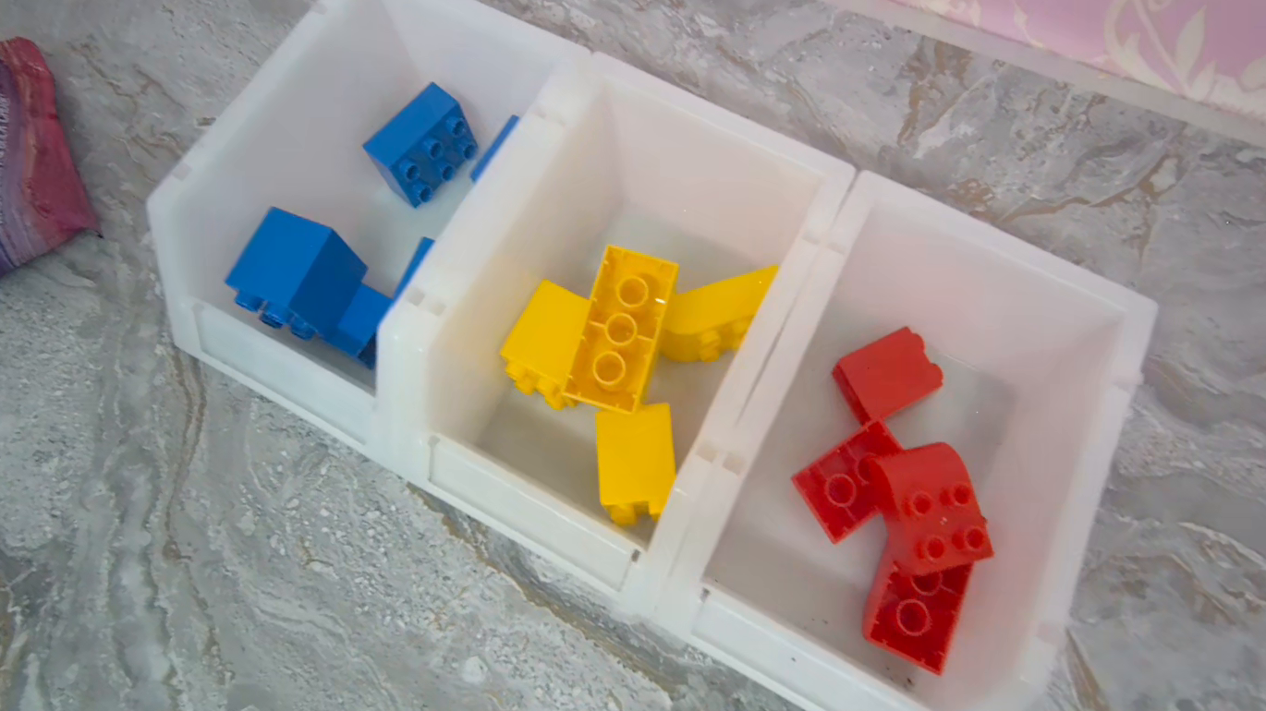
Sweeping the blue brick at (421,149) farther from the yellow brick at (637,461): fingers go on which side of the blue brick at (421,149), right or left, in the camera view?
right

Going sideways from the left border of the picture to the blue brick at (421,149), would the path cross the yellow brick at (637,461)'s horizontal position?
no

